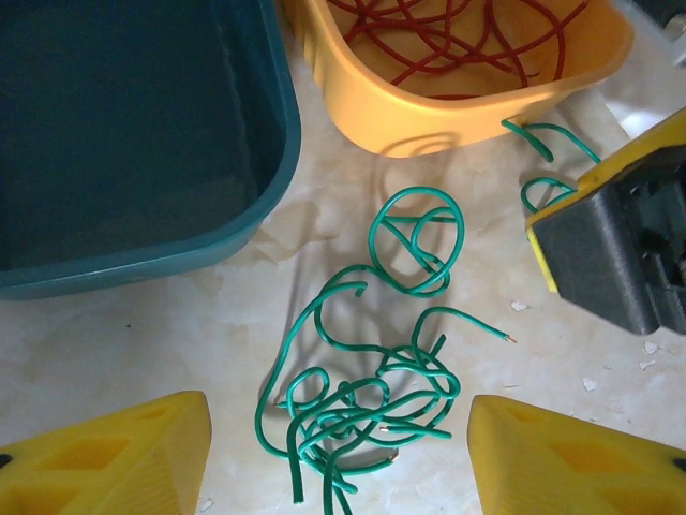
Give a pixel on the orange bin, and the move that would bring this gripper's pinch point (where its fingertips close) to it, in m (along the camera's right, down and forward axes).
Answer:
(429,108), offset (0.038, -0.098, 0.083)

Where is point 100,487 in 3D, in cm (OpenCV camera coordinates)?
(-3.2, 3.1, 5.7)

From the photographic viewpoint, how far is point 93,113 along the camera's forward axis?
21.0 cm

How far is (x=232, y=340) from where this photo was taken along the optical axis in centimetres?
19.4

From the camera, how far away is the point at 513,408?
8.2 centimetres

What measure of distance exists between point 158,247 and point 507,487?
0.377ft

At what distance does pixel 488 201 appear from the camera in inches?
9.48

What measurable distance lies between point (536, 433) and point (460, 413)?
14.2 cm

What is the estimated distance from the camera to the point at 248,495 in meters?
0.178

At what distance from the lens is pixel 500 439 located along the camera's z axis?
0.258ft

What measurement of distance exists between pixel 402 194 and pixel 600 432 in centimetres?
16.1

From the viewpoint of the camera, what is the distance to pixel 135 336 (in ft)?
0.614

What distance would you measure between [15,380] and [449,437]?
7.56 inches

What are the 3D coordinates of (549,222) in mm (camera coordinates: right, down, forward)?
(83, -15, 164)

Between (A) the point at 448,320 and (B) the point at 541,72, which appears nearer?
(A) the point at 448,320

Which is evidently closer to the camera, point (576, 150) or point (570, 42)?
point (570, 42)

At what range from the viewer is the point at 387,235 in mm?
223

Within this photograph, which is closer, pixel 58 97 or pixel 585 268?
pixel 585 268
